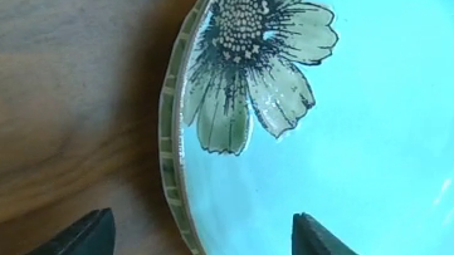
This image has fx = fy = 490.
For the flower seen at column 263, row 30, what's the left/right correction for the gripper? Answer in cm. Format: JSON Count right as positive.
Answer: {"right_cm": 2.3}
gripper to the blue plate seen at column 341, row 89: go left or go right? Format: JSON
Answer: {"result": "right"}
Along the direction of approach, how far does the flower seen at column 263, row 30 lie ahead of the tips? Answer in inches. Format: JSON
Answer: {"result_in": 3.2}
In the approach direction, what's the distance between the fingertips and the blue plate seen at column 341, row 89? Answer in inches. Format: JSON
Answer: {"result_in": 3.4}
